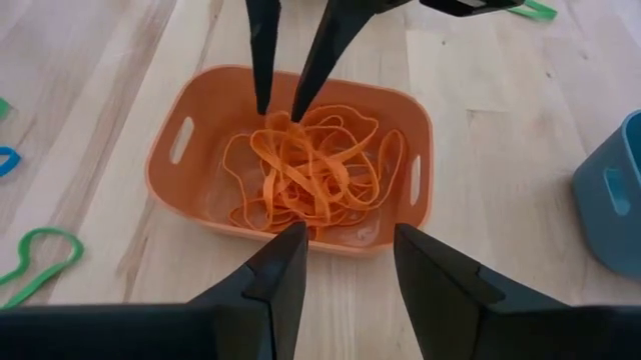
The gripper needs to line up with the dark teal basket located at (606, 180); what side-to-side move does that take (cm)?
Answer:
17.1 centimeters to the right.
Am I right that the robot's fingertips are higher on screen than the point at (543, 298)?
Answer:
Yes.
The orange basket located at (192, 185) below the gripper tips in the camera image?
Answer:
No.
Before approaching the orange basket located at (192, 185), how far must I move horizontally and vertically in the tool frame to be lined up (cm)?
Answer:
9.7 centimeters to the left and 2.3 centimeters down.
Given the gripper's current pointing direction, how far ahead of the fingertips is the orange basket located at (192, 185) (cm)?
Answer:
10.6 centimeters.
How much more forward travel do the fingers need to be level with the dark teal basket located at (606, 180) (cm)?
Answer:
9.8 centimeters.
